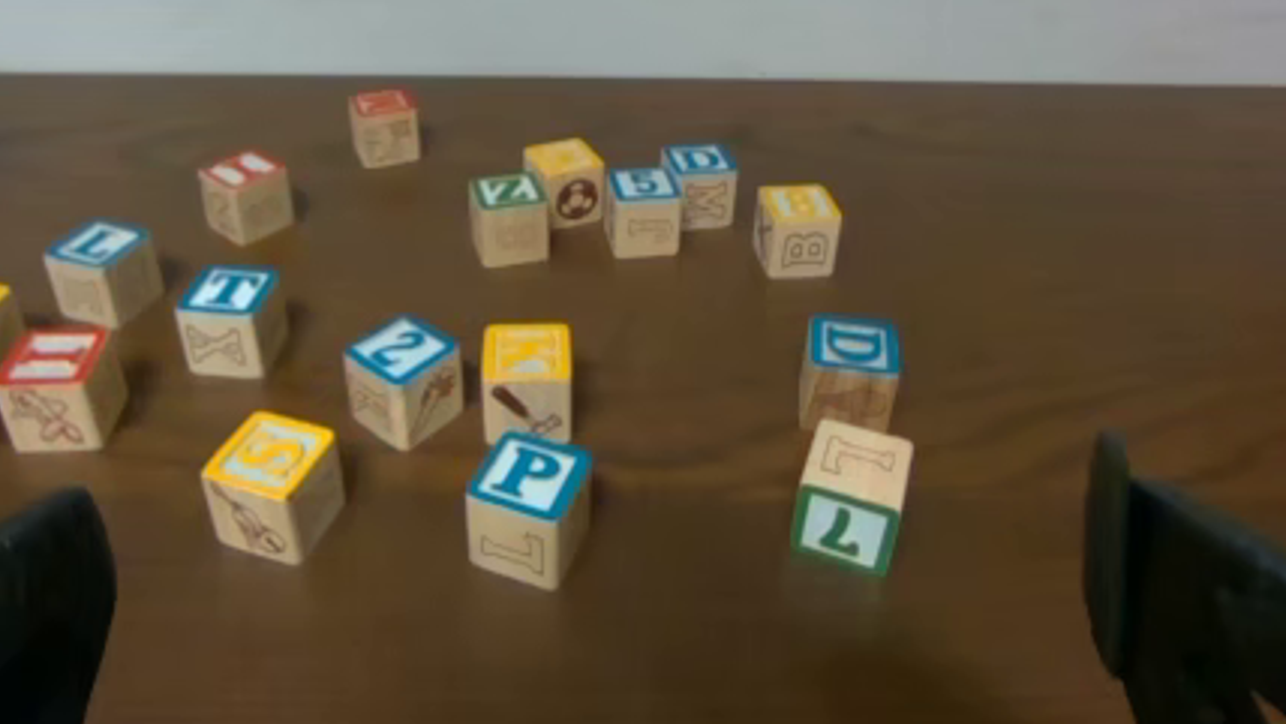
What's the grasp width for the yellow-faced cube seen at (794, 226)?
36 mm.

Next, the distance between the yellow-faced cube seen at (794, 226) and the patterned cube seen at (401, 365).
185 mm.

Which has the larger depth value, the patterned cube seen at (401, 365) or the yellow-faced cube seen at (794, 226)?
The yellow-faced cube.

